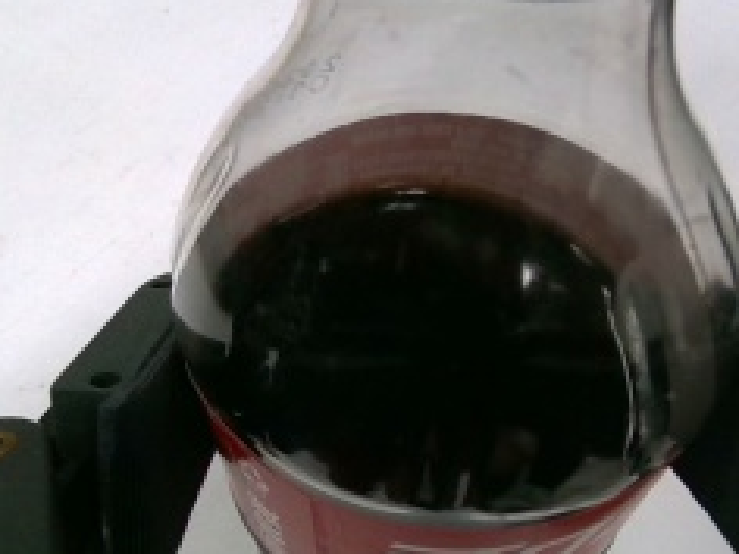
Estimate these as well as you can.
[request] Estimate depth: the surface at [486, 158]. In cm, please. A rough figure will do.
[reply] 7 cm or so.
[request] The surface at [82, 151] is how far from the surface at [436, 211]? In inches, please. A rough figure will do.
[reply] It's about 10 in.
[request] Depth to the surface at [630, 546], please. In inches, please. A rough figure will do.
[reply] Roughly 8 in from the viewpoint.
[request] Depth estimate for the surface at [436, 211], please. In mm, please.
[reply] I'd estimate 66 mm.
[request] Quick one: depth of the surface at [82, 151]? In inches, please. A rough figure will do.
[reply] I'd say 11 in.
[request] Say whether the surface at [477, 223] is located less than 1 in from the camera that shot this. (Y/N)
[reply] N
